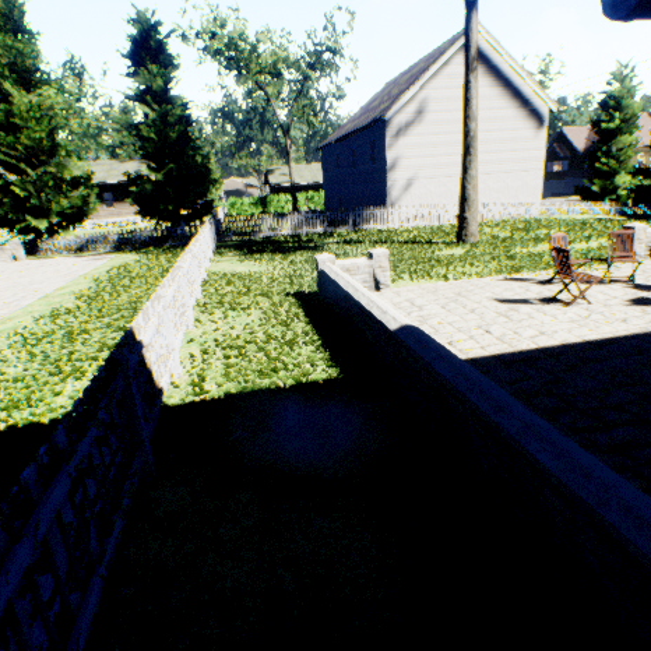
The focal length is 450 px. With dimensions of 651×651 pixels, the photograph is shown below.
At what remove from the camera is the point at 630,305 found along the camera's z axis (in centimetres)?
860

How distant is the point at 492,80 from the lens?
2607cm

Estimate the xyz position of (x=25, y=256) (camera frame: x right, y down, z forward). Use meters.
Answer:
(-15.40, -3.51, 23.34)

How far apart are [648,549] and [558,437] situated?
0.94m

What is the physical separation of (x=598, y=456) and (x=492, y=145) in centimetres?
2693

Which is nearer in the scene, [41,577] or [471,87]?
[41,577]

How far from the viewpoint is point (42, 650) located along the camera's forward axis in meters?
2.18

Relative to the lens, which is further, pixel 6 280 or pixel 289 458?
pixel 6 280

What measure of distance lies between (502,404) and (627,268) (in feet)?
34.5

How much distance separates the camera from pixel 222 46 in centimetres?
4360

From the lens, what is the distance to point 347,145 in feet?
113

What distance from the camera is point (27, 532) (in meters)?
2.16

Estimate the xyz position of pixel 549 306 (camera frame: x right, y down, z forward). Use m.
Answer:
(4.49, -0.36, 8.91)

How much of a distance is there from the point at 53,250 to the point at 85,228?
26.8m

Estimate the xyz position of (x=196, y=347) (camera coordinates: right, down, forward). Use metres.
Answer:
(-2.38, 0.41, 8.28)

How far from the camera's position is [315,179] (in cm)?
5462

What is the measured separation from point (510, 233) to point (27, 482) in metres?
20.6

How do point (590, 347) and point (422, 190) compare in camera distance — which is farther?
point (422, 190)

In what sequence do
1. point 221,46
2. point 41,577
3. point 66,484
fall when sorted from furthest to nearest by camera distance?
point 221,46
point 66,484
point 41,577

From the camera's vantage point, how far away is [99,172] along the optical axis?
45.4 meters

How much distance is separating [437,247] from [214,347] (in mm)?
11659

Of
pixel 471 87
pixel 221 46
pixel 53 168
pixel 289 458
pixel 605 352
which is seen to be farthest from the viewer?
pixel 221 46

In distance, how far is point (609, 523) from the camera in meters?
2.37
